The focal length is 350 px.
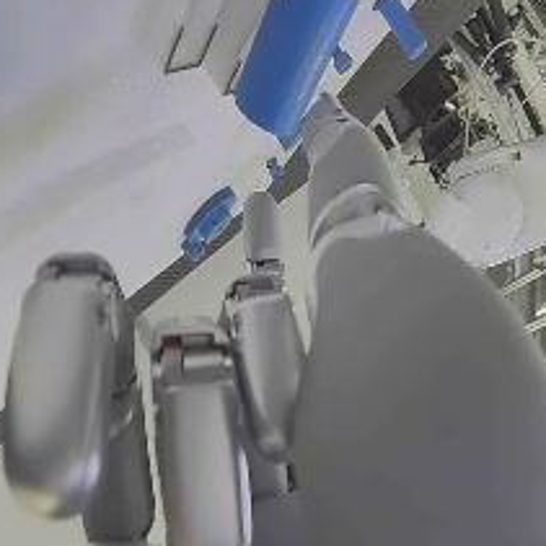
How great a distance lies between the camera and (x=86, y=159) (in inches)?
5.82

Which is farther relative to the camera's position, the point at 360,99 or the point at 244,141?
the point at 360,99

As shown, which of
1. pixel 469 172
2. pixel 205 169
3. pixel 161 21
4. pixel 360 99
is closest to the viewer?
pixel 161 21

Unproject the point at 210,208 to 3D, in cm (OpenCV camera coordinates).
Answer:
(-5.9, -4.9, 33.0)

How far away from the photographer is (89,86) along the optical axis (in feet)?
0.385

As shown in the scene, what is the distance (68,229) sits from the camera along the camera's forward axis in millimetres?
174

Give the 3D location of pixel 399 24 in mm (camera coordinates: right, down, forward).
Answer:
(81, -138, 204)

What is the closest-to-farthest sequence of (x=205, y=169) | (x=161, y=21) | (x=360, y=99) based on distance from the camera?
1. (x=161, y=21)
2. (x=205, y=169)
3. (x=360, y=99)

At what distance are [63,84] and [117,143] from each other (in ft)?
0.168

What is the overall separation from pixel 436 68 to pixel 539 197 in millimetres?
1461

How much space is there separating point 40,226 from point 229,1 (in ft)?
0.388

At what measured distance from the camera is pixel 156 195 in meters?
0.238

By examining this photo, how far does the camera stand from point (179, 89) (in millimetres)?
163

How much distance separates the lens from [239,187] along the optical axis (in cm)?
37.3

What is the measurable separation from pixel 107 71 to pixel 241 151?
0.599 ft

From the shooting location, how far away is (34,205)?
0.139 meters

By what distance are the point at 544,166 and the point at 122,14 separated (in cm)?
41.7

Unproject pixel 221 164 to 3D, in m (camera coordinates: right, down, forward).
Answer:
(-0.044, -0.072, 0.286)

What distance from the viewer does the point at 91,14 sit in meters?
0.094

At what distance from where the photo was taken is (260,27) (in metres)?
0.135

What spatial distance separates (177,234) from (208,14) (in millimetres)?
238

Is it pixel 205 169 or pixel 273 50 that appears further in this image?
pixel 205 169

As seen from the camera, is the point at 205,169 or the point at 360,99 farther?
the point at 360,99
